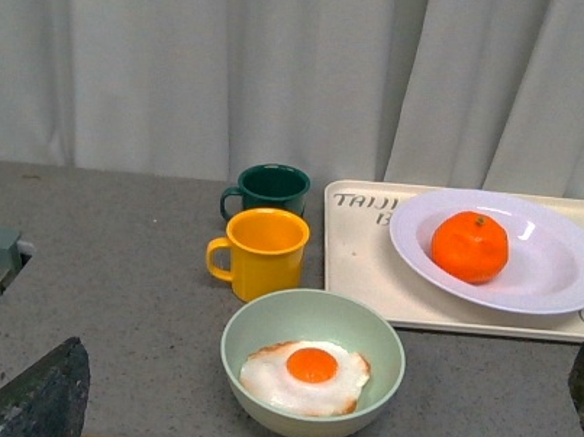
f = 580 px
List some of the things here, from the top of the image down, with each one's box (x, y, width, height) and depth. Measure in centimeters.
dark green mug: [220, 164, 90, 56], 64.4 cm
yellow mug: [206, 208, 104, 93], 56.8 cm
orange persimmon: [429, 211, 80, 73], 56.3 cm
fried egg: [239, 341, 131, 76], 44.2 cm

